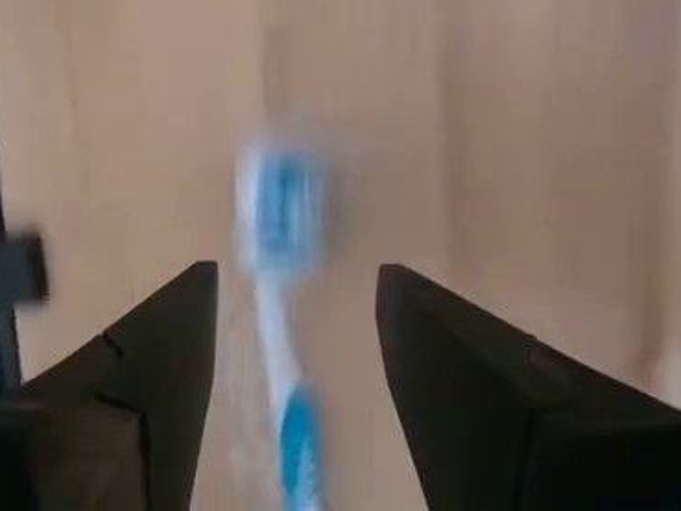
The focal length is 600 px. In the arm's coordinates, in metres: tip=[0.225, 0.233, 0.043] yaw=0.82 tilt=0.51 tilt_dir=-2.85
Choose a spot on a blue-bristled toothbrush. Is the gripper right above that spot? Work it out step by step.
Blue-bristled toothbrush: at (279, 178)
Where the gripper would land: (377, 237)
Offset right in the picture: about -0.025 m
Offset up in the picture: about 0.015 m
Picture right, in the arm's axes = (cos(yaw), sin(yaw)) = (cos(0.82), sin(0.82)) = (0.682, 0.731)
Picture up, in the arm's axes = (-sin(yaw), cos(yaw)) = (-0.731, 0.682)
Move = offset right * picture right + offset up * picture up = -0.025 * (0.682, 0.731) + 0.015 * (-0.731, 0.682) = (-0.028, -0.008) m
New position = tip + move = (0.225, 0.233) + (-0.028, -0.008) = (0.197, 0.225) m
Distance to move = sqrt((-0.028)^2 + (-0.008)^2) = 0.029 m
Lined up (within 0.02 m)? 0.029 >= 0.02, so no
